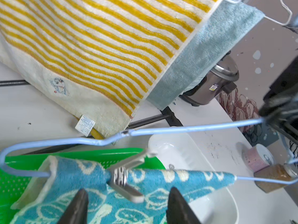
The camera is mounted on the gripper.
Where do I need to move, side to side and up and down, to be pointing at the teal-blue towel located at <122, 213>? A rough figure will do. 1 cm to the left; 14 cm down
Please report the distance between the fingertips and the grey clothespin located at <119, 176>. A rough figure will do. 7 cm
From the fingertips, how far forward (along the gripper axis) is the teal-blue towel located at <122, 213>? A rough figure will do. 8 cm
